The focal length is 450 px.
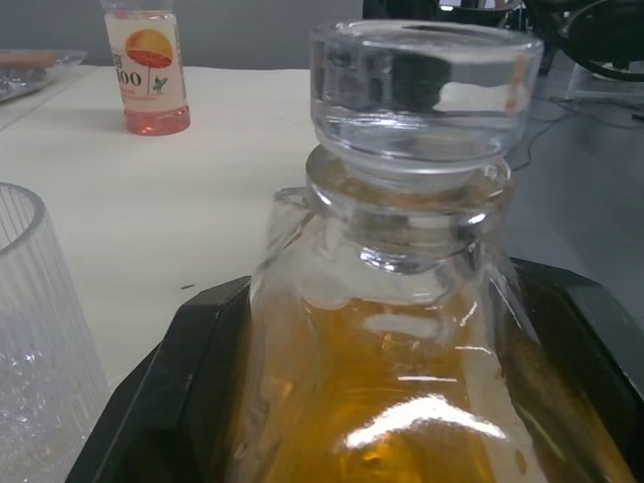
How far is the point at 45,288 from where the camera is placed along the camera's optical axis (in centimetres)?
13.6

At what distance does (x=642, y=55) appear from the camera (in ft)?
0.940

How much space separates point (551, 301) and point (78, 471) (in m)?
0.072

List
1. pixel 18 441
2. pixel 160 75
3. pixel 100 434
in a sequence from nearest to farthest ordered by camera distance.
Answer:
pixel 100 434 → pixel 18 441 → pixel 160 75

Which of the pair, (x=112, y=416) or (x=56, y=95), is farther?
(x=56, y=95)

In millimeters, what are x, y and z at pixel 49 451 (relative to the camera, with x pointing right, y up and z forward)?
(-91, -71, 153)

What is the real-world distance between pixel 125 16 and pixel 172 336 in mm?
420

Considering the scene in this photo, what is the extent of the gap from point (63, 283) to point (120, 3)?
0.347 m

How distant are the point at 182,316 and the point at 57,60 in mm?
630

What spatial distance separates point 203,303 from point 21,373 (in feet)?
0.317

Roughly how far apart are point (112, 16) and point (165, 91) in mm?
74

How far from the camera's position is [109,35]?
41.3cm

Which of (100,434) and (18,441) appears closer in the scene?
(100,434)

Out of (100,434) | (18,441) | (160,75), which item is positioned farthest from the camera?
(160,75)

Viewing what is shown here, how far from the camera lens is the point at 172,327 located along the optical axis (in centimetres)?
6.9

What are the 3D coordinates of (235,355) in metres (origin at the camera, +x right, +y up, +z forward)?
(-0.014, -0.018, 0.071)

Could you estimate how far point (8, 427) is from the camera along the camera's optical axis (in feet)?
0.454

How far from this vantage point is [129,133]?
445 mm

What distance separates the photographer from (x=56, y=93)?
54.0 centimetres

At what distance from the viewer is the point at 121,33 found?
0.403 metres

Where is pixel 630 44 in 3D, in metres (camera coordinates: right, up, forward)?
(0.204, 0.130, 0.286)

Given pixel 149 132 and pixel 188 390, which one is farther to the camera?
pixel 149 132

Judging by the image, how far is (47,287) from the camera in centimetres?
13.7
